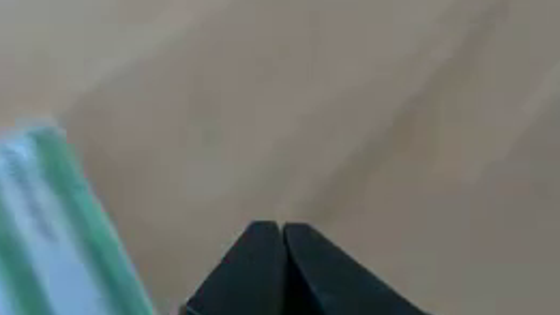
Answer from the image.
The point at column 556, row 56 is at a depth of 21.6cm.
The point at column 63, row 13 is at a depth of 20.4cm.
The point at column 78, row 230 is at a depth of 17.3cm.
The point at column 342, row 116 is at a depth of 19.8cm.
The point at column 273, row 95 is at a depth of 19.8cm.
